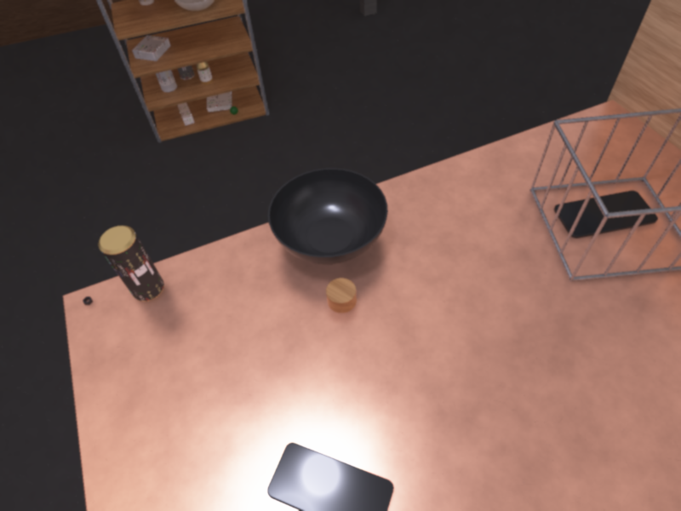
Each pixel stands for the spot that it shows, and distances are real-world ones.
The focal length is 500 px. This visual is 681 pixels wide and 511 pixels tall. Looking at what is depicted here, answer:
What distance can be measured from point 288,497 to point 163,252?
4.799 ft

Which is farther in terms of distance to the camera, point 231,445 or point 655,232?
point 655,232

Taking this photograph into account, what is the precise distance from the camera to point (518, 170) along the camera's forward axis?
0.95m

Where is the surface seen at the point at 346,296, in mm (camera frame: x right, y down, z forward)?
(10, 63, 758)

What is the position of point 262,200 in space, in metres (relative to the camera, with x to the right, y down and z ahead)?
(-0.321, -0.226, 2.042)

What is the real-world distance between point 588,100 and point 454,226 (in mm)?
1872

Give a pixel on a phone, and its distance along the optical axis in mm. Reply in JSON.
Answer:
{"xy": [326, 483], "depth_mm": 618}

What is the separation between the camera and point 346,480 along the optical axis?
2.030ft

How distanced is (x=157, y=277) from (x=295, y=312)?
9.03 inches

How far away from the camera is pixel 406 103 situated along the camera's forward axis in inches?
93.96

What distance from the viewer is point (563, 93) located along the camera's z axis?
7.782 ft

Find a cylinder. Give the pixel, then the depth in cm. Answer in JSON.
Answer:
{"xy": [341, 295], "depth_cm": 75.9}

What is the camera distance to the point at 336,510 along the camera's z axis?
1.965 feet

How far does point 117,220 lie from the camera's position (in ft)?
6.62

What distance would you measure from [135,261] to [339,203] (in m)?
0.36

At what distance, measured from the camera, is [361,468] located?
62.8 centimetres

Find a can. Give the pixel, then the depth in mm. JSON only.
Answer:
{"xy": [131, 262], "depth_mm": 729}

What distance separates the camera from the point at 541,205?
34.16 inches

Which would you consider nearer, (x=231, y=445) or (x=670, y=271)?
(x=231, y=445)
